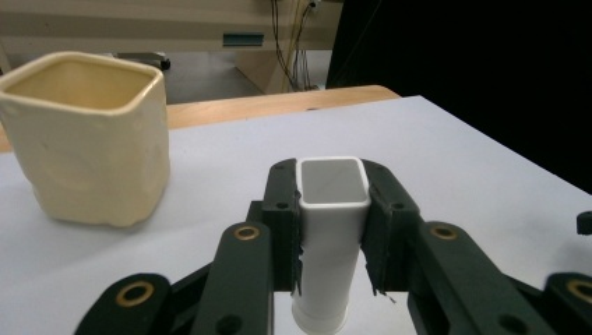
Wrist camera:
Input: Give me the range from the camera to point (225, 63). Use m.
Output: 2.166 m
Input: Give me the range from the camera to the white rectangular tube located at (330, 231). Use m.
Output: 0.091 m
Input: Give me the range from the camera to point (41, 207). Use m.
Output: 0.228 m
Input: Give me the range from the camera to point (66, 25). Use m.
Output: 1.067 m
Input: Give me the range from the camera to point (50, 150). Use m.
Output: 0.190 m
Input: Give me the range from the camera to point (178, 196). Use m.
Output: 0.284 m
